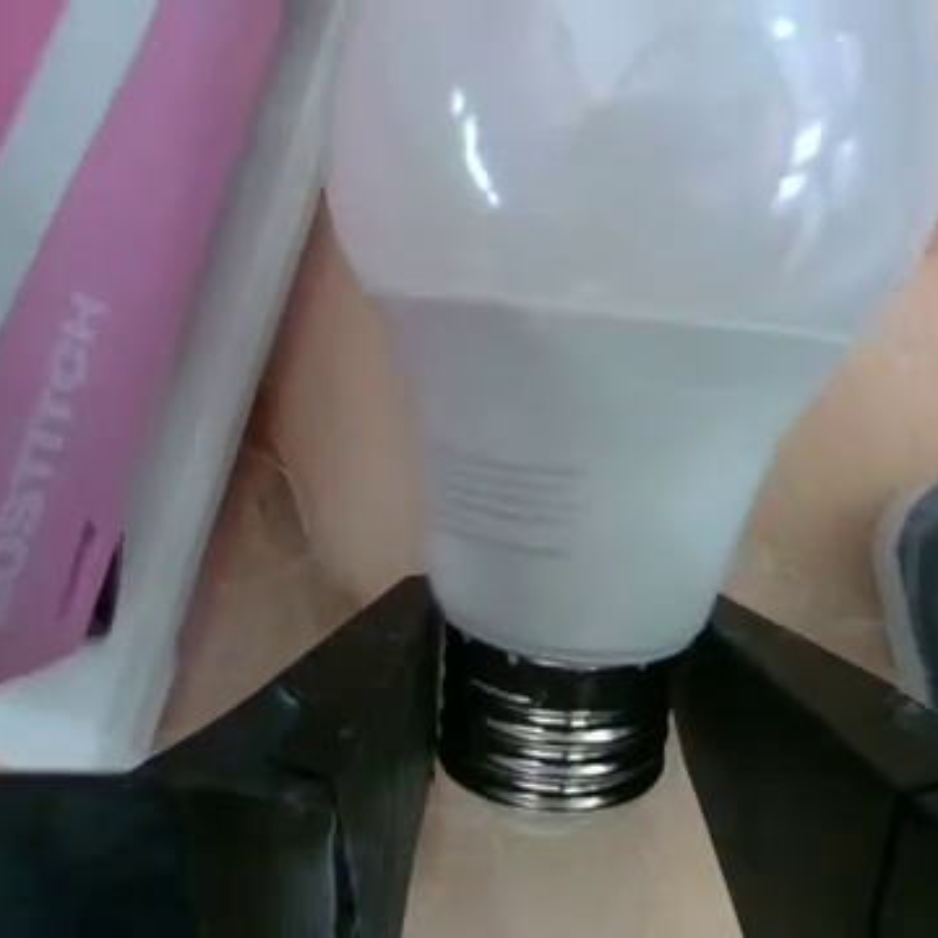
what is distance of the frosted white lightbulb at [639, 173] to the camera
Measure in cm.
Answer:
about 6.6 centimeters
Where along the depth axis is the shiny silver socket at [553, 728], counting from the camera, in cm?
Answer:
about 8.6 centimeters
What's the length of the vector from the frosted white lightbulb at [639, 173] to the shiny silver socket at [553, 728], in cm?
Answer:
about 5.3 centimeters
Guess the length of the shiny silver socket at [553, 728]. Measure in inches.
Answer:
about 1.0 inches
